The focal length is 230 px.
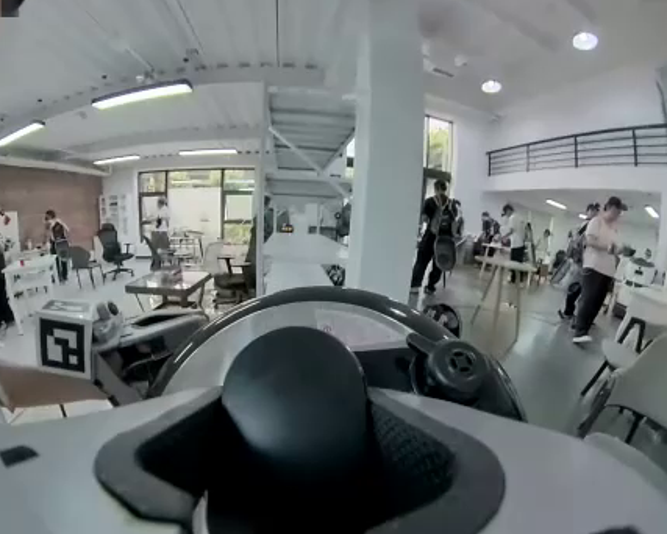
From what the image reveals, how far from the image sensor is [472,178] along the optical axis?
5.911m

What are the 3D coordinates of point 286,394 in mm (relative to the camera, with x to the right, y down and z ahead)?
(-18, 53, 89)

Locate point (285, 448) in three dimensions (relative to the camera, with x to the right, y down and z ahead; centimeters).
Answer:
(-1.7, 7.4, 7.9)

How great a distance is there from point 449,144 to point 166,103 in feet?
20.802

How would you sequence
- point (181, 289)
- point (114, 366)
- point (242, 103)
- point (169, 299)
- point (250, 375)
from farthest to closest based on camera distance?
1. point (242, 103)
2. point (169, 299)
3. point (181, 289)
4. point (114, 366)
5. point (250, 375)

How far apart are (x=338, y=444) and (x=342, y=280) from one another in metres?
2.144

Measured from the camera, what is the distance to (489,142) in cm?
570.6

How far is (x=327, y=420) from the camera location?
0.085m

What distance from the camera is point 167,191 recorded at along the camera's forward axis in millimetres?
4670

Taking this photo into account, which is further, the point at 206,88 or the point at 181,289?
the point at 206,88

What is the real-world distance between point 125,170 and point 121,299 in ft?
12.566

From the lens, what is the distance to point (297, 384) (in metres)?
0.092

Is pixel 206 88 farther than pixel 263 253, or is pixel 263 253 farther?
pixel 206 88

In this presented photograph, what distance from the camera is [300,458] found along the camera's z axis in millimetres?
78

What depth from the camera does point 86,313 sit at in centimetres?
15.5

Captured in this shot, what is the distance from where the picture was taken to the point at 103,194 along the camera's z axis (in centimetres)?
421.3

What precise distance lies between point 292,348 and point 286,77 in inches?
115.81

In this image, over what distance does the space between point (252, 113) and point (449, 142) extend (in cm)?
500.2

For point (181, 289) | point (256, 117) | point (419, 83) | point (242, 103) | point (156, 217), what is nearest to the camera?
point (419, 83)

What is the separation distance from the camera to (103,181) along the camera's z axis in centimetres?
415.4

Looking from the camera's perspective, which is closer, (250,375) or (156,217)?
(250,375)

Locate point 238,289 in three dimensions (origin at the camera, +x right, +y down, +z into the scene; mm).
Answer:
(-1187, 281, 2775)

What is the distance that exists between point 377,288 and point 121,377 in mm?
936
